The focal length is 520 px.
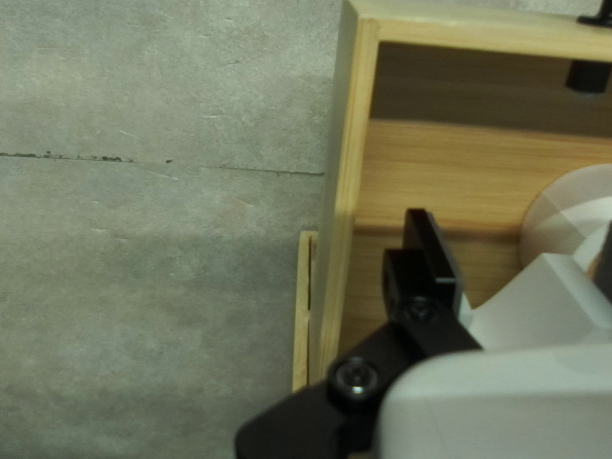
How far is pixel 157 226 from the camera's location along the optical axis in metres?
0.331

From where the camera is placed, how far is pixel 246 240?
33.6 cm

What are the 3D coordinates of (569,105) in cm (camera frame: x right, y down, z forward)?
(10.1, -4.7, 19.8)

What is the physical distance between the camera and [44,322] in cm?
37.5

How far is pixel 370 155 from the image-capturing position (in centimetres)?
20.9

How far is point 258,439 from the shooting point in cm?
9.4

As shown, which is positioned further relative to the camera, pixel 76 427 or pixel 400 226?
pixel 76 427

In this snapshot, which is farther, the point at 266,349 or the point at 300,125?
the point at 266,349

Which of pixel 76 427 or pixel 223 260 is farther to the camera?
pixel 76 427

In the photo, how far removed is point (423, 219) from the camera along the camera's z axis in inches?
5.60

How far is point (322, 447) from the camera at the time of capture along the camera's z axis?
0.092 m

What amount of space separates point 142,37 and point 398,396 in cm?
24.9

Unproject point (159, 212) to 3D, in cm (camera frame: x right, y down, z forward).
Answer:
(-9.1, -1.1, 32.5)

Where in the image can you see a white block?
[548, 302]

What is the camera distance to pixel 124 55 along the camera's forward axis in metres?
0.275

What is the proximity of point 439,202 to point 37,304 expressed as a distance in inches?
11.51

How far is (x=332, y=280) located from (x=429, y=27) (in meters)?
0.078

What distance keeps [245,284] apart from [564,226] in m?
0.215
